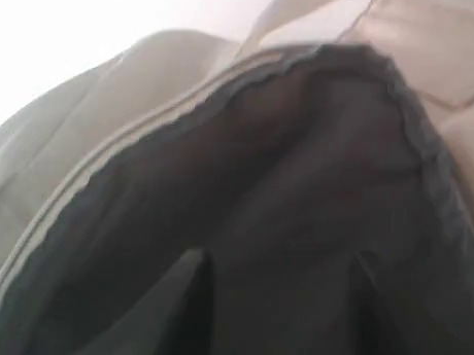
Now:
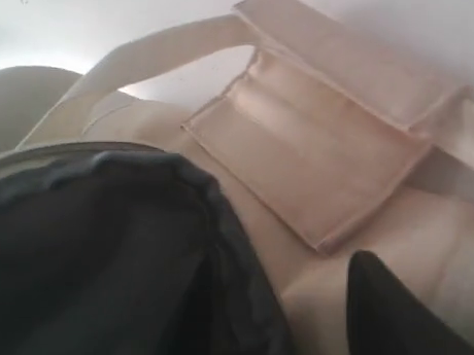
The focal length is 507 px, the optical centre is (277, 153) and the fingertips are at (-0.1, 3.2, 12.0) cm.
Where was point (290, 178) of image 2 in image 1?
[423, 68]
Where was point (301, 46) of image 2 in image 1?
out of view
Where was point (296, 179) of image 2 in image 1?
[428, 68]
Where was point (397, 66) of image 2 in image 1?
out of view
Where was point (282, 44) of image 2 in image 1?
out of view
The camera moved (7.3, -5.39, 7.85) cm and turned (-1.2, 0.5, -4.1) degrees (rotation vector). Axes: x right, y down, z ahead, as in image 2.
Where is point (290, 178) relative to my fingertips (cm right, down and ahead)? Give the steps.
In image 1: (423, 68)
Lens distortion: small
Corrected for the turn = (423, 68) rotated by (1.2, -0.5, 4.1) degrees = (425, 68)
Parallax in x = 425 - 290 = 135 px
Pixels from centre = 425 - 277 = 148 px
Depth = (focal length * move right - pixels from centre * move ahead) / parallax = (507 * 7.3 - 148 * 7.85) / 135 = (3701.1 - 1161.8) / 135 = 2539.3 / 135 = 18.8 cm
Right of the camera = (x - centre x) * depth / focal length = (290 - 277) * 18.8 / 507 = 0.5 cm
Down from the camera = (y - centre y) * depth / focal length = (178 - 153) * 18.8 / 507 = 0.9 cm
From the fingertips = (right, down, depth) - fingertips = (0.5, 0.9, 18.8) - (-0.1, 3.2, 12.0) = (0.6, -2.3, 6.8) cm
Between the fingers? no
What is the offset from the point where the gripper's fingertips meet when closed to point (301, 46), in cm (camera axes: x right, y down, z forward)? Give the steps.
In image 1: out of view, so can't triangulate
Depth by eye: about 20.2 cm
Right of the camera = (x - centre x) * depth / focal length = (301 - 277) * 20.2 / 507 = 1.0 cm
Down from the camera = (y - centre y) * depth / focal length = (46 - 153) * 20.2 / 507 = -4.3 cm
From the fingertips = (right, down, depth) - fingertips = (1.0, -4.3, 20.2) - (-0.1, 3.2, 12.0) = (1.1, -7.5, 8.2) cm
Between the fingers? no
